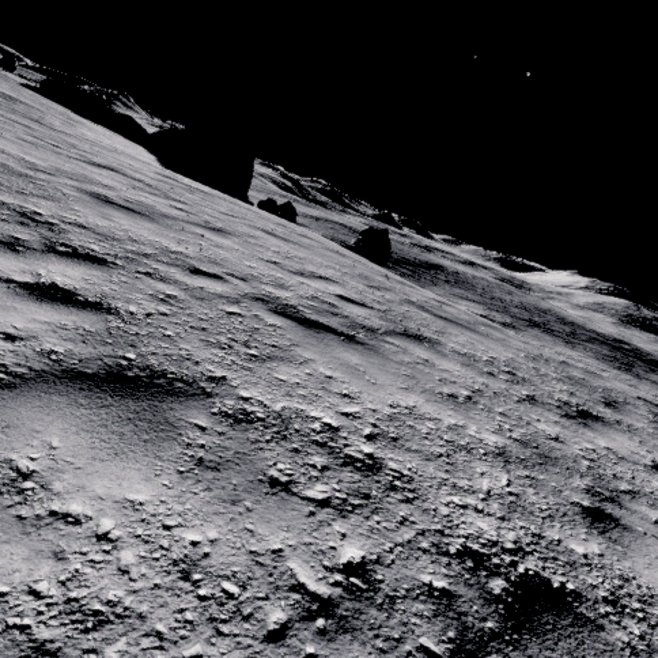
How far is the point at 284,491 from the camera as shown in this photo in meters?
1.96

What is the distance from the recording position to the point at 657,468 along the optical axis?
14.7 ft

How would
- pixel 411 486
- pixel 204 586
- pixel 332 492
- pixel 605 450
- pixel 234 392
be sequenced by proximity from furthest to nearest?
pixel 605 450, pixel 234 392, pixel 411 486, pixel 332 492, pixel 204 586

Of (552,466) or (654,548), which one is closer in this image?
(654,548)

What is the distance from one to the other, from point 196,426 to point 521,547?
1.80 metres

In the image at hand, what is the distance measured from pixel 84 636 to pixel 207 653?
339 mm

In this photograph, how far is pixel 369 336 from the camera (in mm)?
4949

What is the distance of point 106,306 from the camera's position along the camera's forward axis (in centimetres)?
305

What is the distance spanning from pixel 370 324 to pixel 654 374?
62.2 meters

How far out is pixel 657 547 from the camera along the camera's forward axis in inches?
114

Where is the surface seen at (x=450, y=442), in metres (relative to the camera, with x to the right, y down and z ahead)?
(0.86, 0.82, 3.15)

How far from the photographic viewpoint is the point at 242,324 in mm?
3775

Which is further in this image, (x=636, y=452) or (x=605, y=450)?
(x=636, y=452)

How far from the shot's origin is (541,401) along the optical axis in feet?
17.0

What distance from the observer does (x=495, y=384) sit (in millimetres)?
5116

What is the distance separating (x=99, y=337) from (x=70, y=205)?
3.71 m

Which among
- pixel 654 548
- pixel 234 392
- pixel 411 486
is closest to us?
pixel 411 486

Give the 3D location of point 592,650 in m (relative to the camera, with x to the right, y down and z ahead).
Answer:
(1.07, 1.32, 1.81)

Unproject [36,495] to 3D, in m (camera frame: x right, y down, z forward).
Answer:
(-1.03, 0.58, 1.42)

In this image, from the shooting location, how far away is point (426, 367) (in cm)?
466

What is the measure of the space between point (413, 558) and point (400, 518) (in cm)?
23

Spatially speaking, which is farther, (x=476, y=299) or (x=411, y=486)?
(x=476, y=299)

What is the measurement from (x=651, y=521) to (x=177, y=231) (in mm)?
6166
